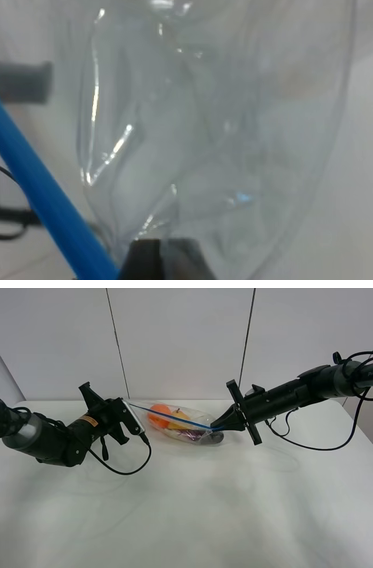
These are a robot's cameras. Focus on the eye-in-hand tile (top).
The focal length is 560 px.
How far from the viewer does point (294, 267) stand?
0.955ft

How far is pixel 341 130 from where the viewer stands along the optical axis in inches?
8.82

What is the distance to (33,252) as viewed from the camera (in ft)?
3.485

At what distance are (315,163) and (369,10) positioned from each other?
7.1cm

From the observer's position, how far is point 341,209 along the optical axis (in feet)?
0.795

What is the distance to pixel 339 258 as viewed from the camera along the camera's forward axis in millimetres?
259

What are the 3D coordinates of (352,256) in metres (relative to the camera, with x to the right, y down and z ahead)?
(0.071, 0.050, 0.251)

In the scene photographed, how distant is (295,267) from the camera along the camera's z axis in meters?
0.291

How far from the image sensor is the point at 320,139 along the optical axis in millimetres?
235

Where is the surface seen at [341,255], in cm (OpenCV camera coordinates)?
(6.8, 5.1, 25.6)

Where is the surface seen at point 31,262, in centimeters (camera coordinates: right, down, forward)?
(-29.9, 23.8, 107.0)

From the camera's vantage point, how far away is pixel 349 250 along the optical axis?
0.250 m

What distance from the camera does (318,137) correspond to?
23.6 cm
